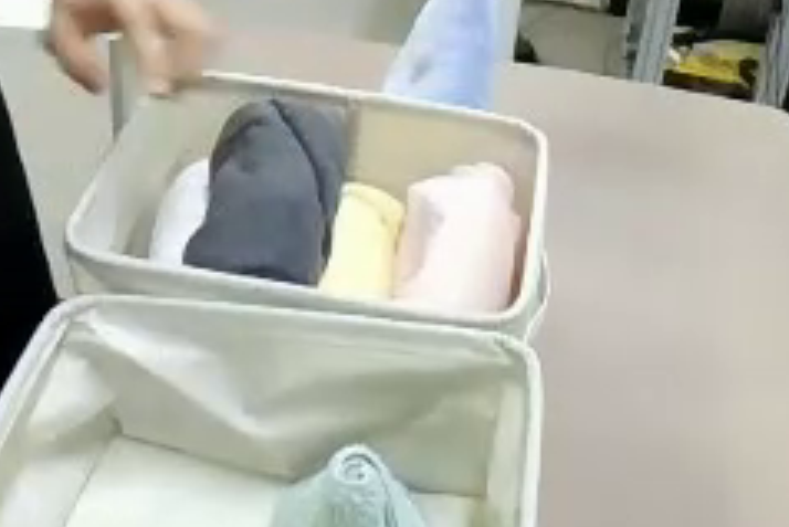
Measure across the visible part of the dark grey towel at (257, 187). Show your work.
Actual span ≈ 8.2 cm
Edge pixels: (214, 179), (337, 203)
Span in the image = sqrt((337 - 214)^2 + (203 - 179)^2) = 125 px
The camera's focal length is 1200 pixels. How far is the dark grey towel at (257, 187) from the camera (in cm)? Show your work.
Depth = focal length * actual span / span in the image = 1200 * 8.2 / 125 = 78.7 cm
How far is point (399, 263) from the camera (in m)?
0.788
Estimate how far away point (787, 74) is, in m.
2.341
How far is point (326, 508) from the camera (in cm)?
51.3
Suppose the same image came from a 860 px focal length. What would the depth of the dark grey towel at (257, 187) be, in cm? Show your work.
Depth = focal length * actual span / span in the image = 860 * 8.2 / 125 = 56.4 cm
